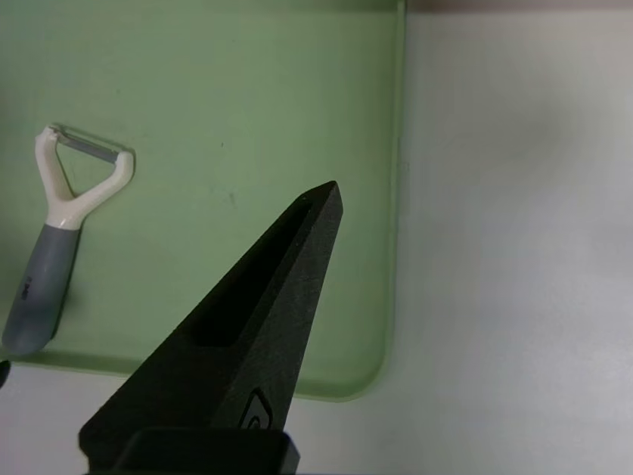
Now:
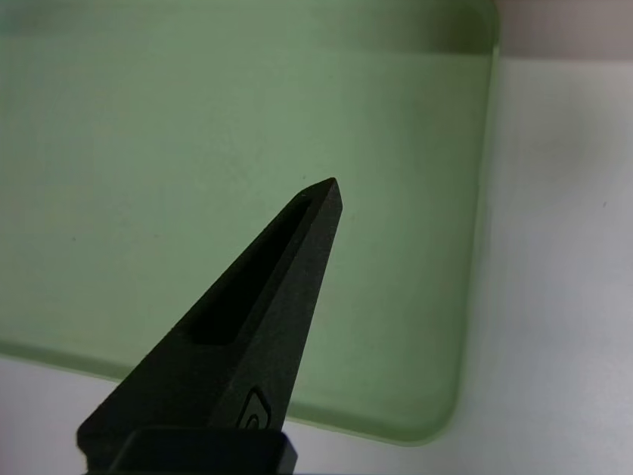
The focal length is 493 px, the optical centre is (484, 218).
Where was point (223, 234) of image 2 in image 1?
[132, 205]
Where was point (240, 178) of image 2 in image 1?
[146, 145]
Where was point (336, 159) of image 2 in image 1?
[245, 121]
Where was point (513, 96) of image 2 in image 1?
[417, 49]
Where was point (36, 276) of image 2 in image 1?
out of view
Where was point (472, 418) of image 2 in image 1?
[396, 368]
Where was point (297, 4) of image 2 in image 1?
out of view
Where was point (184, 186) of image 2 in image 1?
[86, 157]
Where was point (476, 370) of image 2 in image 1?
[397, 322]
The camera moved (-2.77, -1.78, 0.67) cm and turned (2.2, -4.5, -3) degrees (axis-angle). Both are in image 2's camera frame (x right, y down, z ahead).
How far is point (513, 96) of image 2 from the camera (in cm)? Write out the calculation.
In image 1: (417, 49)
Lens distortion: small
With the camera's turn undone = (417, 49) rotated by (-2.2, 4.5, 3) degrees = (465, 69)
Disparity in x = 465 - 513 = -48 px
Pixels from centre = 465 - 484 = -19 px
Depth = (focal length × move right - pixels from centre × move ahead) / disparity = (493 × (-2.77) - (-19) × 0.67) / (-48) = (-1365.61 - (-12.73)) / (-48) = -1352.88 / (-48) = 28.2 cm
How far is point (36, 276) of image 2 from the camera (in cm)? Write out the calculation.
In image 1: out of view, so can't triangulate
Depth by eye ≈ 34.8 cm
